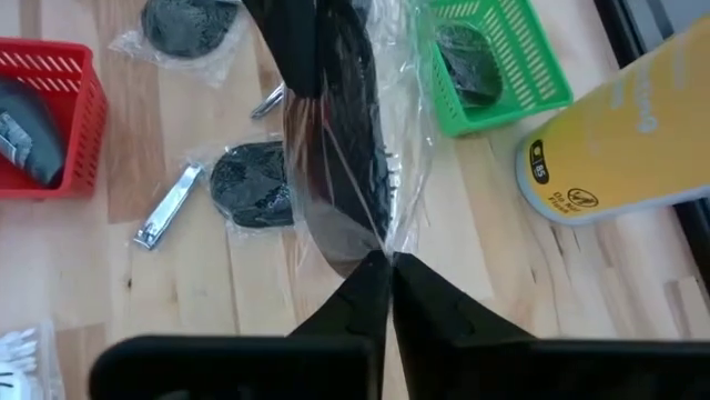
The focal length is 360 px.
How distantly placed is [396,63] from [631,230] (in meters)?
0.373

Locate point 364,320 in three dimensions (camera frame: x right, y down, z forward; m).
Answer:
(0.002, 0.021, 0.064)

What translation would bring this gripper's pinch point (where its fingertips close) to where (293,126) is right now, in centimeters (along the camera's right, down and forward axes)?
(-3.4, -4.7, 2.9)

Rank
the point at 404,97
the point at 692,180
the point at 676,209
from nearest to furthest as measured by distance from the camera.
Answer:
the point at 404,97, the point at 692,180, the point at 676,209

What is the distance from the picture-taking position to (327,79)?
11.8 cm

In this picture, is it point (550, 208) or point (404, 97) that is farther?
point (550, 208)

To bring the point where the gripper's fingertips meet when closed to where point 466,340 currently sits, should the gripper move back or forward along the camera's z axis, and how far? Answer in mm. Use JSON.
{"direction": "back", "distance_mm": 52}

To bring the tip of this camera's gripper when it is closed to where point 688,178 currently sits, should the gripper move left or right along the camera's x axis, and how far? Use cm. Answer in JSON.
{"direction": "right", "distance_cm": 19.5}

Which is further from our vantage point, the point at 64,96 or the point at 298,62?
the point at 64,96

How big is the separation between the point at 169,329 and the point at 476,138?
31.9 centimetres

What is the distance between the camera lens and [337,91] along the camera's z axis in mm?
115

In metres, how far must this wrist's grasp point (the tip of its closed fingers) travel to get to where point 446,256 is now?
0.229

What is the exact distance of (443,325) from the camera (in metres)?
0.063

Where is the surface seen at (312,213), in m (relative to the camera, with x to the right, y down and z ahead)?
(-0.016, 0.005, 0.134)

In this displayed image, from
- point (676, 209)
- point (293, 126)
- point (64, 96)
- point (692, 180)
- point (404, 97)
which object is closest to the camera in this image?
point (404, 97)

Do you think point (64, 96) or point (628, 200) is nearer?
point (628, 200)

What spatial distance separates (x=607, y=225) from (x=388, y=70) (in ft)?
1.158

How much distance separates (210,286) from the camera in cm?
28.6

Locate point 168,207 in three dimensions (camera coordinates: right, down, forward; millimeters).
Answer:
(-149, 4, 287)

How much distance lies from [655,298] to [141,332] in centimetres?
46.0

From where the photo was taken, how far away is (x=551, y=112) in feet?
1.239

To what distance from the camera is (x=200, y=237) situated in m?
0.294

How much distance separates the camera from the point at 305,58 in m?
0.121

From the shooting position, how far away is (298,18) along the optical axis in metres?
0.117

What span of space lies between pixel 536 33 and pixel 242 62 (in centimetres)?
27.6

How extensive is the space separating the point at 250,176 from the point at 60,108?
0.531ft

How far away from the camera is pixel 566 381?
0.119 ft
